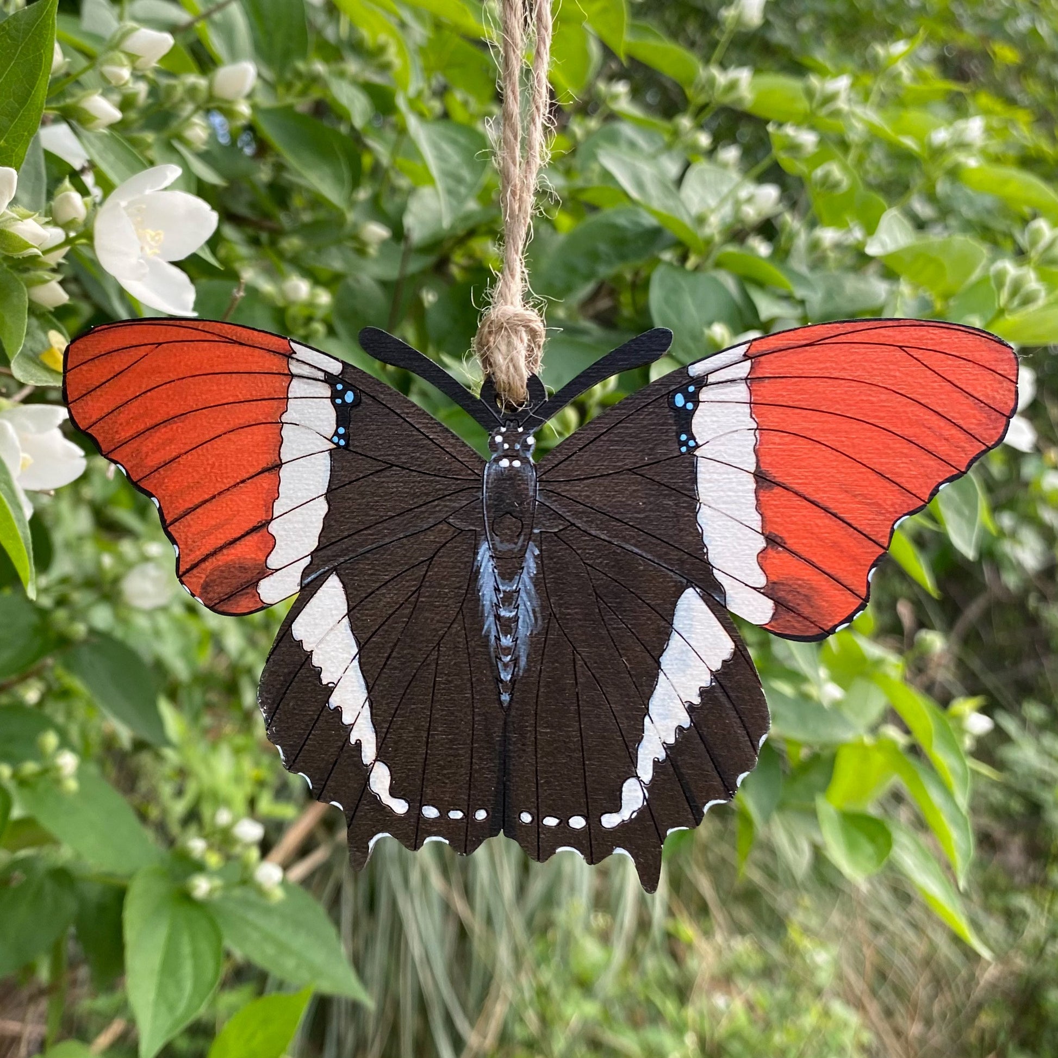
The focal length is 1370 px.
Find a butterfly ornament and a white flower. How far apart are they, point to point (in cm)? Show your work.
Butterfly ornament: at (531, 556), depth ~ 17.3 cm
White flower: at (153, 238), depth ~ 18.4 cm
Gap in the image plane ~ 6.6 cm
Depth gap = 18.4 - 17.3 = 1.1 cm
Total distance = sqrt(gap in the image plane**2 + depth gap**2) = sqrt(6.6**2 + 1.1**2) = 6.7 cm
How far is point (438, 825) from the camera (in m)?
0.178
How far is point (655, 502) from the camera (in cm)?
17.2
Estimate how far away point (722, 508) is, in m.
0.172
